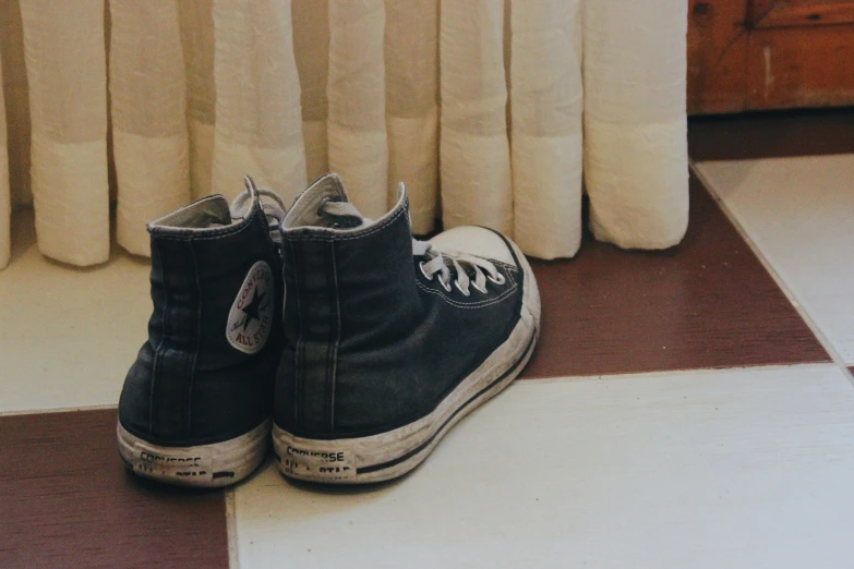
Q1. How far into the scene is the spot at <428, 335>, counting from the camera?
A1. around 0.946 meters

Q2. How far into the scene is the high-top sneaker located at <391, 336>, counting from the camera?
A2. around 0.918 meters

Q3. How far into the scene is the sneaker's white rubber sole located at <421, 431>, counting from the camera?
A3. around 0.942 meters

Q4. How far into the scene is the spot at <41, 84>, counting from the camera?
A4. around 1.101 meters

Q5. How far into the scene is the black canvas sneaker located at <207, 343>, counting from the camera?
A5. around 0.902 meters

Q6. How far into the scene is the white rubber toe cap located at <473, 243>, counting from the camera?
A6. around 1.103 meters

